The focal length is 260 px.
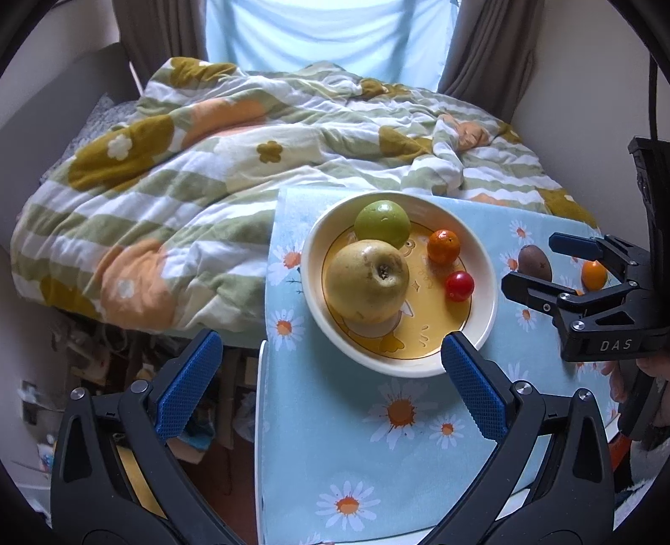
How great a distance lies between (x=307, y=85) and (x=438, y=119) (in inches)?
18.01

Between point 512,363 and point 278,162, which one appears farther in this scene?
point 278,162

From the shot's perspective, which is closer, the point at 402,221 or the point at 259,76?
the point at 402,221

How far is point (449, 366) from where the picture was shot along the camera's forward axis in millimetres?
102

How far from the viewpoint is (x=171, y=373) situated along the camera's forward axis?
7.3 cm

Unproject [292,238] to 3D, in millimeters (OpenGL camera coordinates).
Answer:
(-46, 38, -282)

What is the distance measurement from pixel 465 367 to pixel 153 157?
77.1 centimetres

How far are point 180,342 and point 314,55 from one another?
1.42m

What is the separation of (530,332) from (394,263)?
0.21 metres

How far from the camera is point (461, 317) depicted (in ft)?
0.80

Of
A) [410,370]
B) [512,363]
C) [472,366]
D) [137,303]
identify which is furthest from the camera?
[137,303]

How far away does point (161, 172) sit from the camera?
500mm

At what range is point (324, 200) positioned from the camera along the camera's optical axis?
31.6 centimetres

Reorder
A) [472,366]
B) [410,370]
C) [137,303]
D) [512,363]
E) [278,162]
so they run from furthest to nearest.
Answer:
[278,162], [137,303], [512,363], [410,370], [472,366]

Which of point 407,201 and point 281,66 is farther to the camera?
point 281,66

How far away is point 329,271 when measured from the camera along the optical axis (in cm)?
21.1

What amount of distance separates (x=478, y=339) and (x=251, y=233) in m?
0.39

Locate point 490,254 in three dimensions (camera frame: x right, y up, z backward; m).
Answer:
(0.205, 0.021, -0.299)

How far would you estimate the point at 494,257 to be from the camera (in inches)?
11.72

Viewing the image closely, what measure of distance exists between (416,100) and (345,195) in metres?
0.87

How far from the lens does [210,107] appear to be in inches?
21.93

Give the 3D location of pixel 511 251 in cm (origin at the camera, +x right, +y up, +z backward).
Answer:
(25.0, 2.6, -30.6)

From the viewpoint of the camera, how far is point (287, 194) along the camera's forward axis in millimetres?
314
